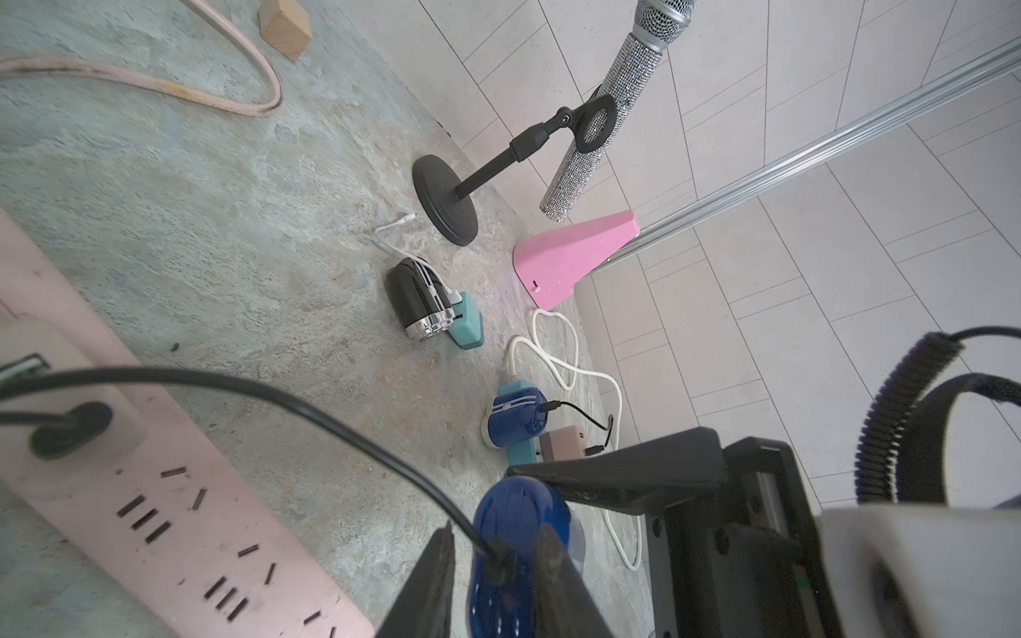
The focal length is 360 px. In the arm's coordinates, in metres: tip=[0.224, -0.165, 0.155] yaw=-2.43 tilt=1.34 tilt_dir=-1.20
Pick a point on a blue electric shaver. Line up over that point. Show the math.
Blue electric shaver: pixel (519, 514)
Where the gripper would land: (237, 582)
Error right in the image ≈ 0.024 m
Error up in the image ≈ 0.011 m
Image right, in the arm's axes = (cos(yaw), sin(yaw)) = (cos(-2.43), sin(-2.43)) = (-0.757, -0.653)
Image up, in the arm's axes = (-sin(yaw), cos(yaw)) = (0.653, -0.757)
Move = error right × image right + error up × image up = 0.024 × (-0.757, -0.653) + 0.011 × (0.653, -0.757) = (-0.011, -0.024) m
Goal = tip + move = (0.224, -0.165) + (-0.011, -0.024) = (0.213, -0.189) m
Length of the move = √((-0.011)² + (-0.024)²) = 0.026 m
Lined up already (within 0.02 m)? 0.026 ≥ 0.02, so no
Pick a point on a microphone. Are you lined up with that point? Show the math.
Microphone: pixel (602, 110)
Where the gripper would land: (237, 582)
Error right in the image ≈ 0.101 m
Error up in the image ≈ 0.392 m
Image right, in the arm's axes = (cos(yaw), sin(yaw)) = (cos(-2.43), sin(-2.43)) = (-0.757, -0.653)
Image up, in the arm's axes = (-sin(yaw), cos(yaw)) = (0.653, -0.757)
Move = error right × image right + error up × image up = 0.101 × (-0.757, -0.653) + 0.392 × (0.653, -0.757) = (0.180, -0.363) m
Goal = tip + move = (0.224, -0.165) + (0.180, -0.363) = (0.404, -0.528) m
Length of the move = √(0.180² + (-0.363)²) = 0.405 m
Lined up (within 0.02 m)? 0.405 ≥ 0.02, so no
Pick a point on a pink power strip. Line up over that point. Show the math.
Pink power strip: pixel (166, 497)
Where the gripper would land: (237, 582)
Error right in the image ≈ -0.041 m
Error up in the image ≈ 0.023 m
Image right, in the arm's axes = (cos(yaw), sin(yaw)) = (cos(-2.43), sin(-2.43)) = (-0.757, -0.653)
Image up, in the arm's axes = (-sin(yaw), cos(yaw)) = (0.653, -0.757)
Move = error right × image right + error up × image up = -0.041 × (-0.757, -0.653) + 0.023 × (0.653, -0.757) = (0.046, 0.009) m
Goal = tip + move = (0.224, -0.165) + (0.046, 0.009) = (0.270, -0.156) m
Length of the move = √(0.046² + 0.009²) = 0.047 m
Lined up already (within 0.02 m)? 0.047 ≥ 0.02, so no
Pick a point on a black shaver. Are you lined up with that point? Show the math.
Black shaver: pixel (414, 298)
Where the gripper would land: (237, 582)
Error right in the image ≈ 0.055 m
Error up in the image ≈ 0.202 m
Image right, in the arm's axes = (cos(yaw), sin(yaw)) = (cos(-2.43), sin(-2.43)) = (-0.757, -0.653)
Image up, in the arm's axes = (-sin(yaw), cos(yaw)) = (0.653, -0.757)
Move = error right × image right + error up × image up = 0.055 × (-0.757, -0.653) + 0.202 × (0.653, -0.757) = (0.090, -0.189) m
Goal = tip + move = (0.224, -0.165) + (0.090, -0.189) = (0.314, -0.354) m
Length of the move = √(0.090² + (-0.189)²) = 0.209 m
Lined up (within 0.02 m)? 0.209 ≥ 0.02, so no
